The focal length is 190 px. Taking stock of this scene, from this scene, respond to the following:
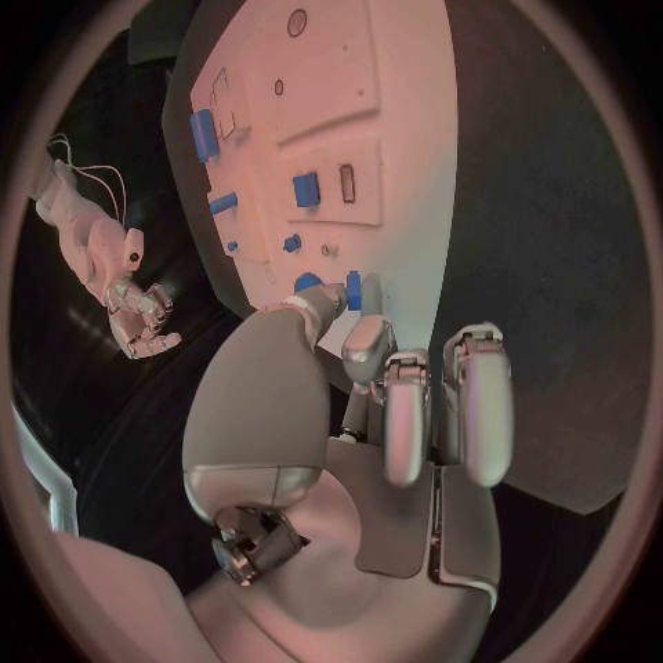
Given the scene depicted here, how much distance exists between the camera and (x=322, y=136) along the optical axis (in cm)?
12.5

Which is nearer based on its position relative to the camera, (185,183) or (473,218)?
(473,218)

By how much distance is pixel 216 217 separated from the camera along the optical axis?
0.952ft

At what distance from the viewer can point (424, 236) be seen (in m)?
0.125

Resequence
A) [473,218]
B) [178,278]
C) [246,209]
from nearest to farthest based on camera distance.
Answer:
[473,218], [246,209], [178,278]

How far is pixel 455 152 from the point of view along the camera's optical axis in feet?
0.271

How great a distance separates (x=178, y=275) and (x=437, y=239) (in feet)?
3.886

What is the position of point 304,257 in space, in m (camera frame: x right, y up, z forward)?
(-0.036, 0.072, 0.220)

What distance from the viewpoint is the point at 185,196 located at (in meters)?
0.372

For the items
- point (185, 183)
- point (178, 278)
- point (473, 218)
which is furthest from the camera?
point (178, 278)

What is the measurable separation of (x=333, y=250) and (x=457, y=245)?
4.64 inches

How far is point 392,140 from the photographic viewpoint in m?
0.100

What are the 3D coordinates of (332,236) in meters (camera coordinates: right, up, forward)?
(-0.002, 0.076, 0.180)

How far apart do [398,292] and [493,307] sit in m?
0.084

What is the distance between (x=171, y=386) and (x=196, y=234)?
0.592m

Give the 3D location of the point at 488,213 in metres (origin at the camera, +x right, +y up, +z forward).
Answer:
(0.101, 0.063, 0.089)

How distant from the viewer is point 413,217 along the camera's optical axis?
0.403 ft

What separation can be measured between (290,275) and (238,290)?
0.246 m

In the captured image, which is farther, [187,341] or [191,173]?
[187,341]

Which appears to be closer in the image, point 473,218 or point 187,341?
point 473,218

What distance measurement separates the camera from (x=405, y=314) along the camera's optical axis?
17.1cm

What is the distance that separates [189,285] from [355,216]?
1.140 meters

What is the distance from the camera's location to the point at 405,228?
13.1 cm
